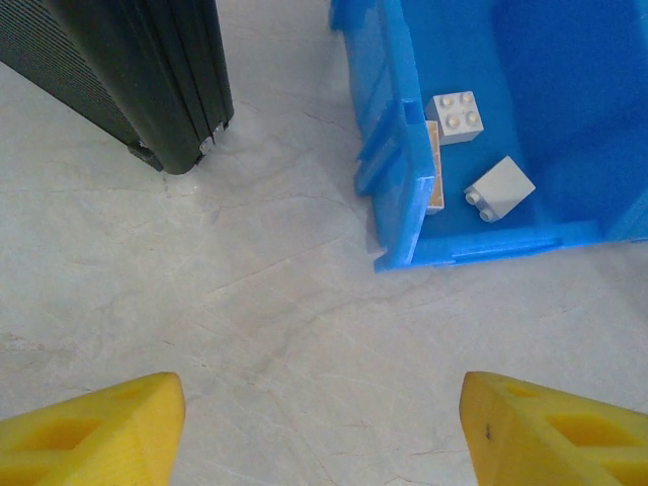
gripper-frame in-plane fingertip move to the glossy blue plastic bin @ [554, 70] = 161 mm to the right; 61 mm up
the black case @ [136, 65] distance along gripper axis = 98 mm
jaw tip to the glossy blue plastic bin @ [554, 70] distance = 284 mm
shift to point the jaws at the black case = 70 mm to the left; 68 mm up
